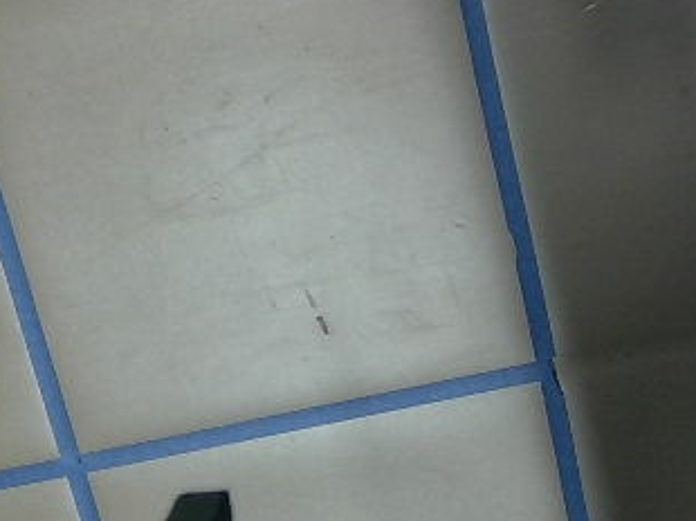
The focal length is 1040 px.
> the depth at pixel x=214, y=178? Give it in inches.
19.4 inches
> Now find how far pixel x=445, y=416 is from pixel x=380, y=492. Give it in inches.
2.0 inches
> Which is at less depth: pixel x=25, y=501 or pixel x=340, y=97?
pixel x=340, y=97
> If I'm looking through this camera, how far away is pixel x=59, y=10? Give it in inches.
19.0 inches
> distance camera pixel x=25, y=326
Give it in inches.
20.6 inches
